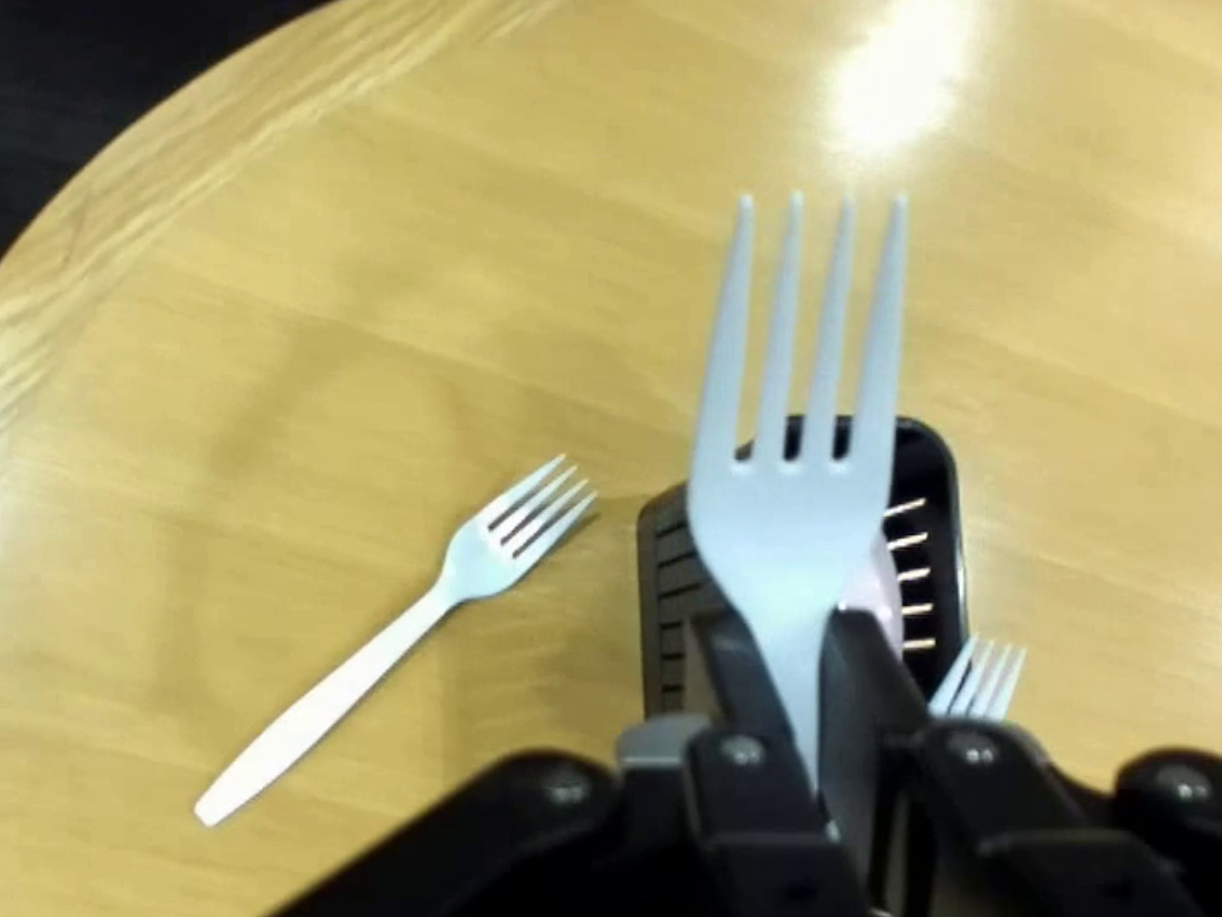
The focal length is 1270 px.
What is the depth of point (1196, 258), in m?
0.547
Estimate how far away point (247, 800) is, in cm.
40.4
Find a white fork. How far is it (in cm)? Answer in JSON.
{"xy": [496, 548], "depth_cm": 43.2}
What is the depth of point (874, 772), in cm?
13.6
